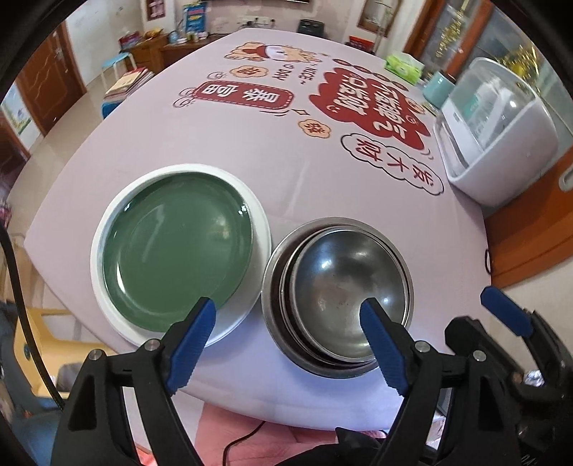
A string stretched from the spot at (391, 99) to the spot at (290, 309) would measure fifty-nine centimetres.
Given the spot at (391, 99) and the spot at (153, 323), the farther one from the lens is the spot at (391, 99).
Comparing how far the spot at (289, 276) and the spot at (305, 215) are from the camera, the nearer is the spot at (289, 276).
